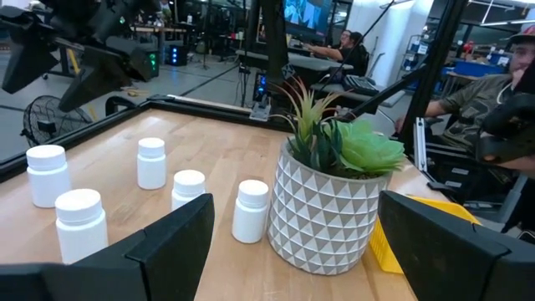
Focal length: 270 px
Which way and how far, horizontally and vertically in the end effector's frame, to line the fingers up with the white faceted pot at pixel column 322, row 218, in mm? 43 millimeters right; 102 millimeters down.
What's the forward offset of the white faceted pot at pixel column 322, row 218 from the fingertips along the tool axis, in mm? 142 millimeters.
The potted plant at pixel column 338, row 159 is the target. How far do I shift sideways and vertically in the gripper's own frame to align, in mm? 57 millimeters right; 41 millimeters down.
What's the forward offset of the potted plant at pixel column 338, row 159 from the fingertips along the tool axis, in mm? 151 millimeters.
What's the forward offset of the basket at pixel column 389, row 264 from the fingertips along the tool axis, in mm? 167 millimeters.
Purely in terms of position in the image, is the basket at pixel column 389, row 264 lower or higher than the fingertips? Lower.
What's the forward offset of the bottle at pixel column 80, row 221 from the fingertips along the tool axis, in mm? 113 millimeters.
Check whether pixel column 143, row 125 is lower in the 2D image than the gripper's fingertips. No.
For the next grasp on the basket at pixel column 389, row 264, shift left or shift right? Right.
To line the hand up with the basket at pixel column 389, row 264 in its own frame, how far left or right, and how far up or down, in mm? 136 millimeters right; 185 millimeters down.
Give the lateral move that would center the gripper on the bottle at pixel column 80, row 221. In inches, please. 7.3 inches left.
